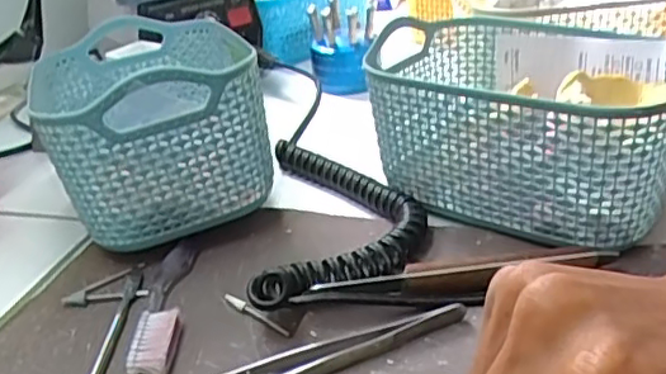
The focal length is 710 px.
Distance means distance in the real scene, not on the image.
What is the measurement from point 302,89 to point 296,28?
0.266 feet

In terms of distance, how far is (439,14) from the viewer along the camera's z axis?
2.090ft

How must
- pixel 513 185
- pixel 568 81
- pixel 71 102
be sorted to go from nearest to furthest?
pixel 513 185 → pixel 568 81 → pixel 71 102

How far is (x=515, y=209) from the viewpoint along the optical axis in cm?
35.4

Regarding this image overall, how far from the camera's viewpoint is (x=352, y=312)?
32.2cm

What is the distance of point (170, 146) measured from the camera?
34.8 cm

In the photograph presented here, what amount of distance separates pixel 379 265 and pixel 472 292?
0.05 m

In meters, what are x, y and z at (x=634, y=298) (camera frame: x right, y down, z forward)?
(0.078, 0.029, 0.182)

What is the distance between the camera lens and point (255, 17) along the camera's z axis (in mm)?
599

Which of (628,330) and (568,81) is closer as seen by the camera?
(628,330)

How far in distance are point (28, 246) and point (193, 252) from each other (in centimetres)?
10.9

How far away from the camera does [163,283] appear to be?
356 millimetres

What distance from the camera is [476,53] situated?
450 millimetres

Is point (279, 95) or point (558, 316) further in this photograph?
point (279, 95)

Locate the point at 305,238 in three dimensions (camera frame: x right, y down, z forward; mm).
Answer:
(-15, 28, 383)

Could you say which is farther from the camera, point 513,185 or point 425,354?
point 513,185

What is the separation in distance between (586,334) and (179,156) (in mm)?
237

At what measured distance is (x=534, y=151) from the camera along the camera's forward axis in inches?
13.02

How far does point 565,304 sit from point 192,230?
241 mm

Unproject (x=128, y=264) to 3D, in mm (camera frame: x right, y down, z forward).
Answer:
(-108, 41, 380)

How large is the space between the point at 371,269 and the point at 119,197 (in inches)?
5.03

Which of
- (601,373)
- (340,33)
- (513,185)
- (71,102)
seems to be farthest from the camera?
(340,33)

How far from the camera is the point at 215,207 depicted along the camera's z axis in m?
0.37
